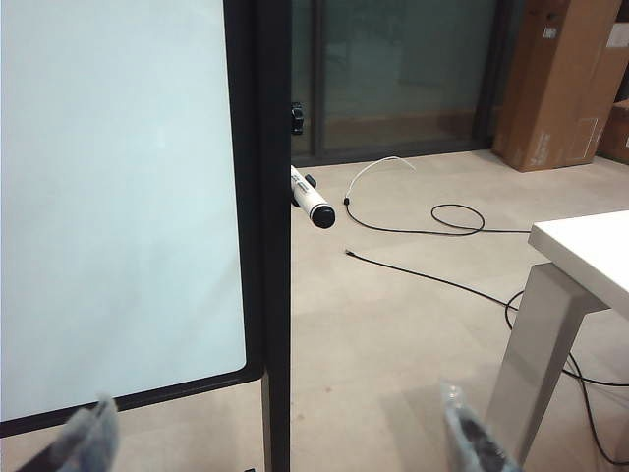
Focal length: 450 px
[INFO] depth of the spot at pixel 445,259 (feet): 5.8
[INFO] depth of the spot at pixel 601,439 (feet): 3.5
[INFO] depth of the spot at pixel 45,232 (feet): 0.9
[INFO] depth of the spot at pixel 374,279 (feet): 5.4
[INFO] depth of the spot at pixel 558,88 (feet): 7.7
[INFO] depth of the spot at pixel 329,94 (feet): 7.7
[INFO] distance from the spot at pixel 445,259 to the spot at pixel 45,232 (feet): 5.4
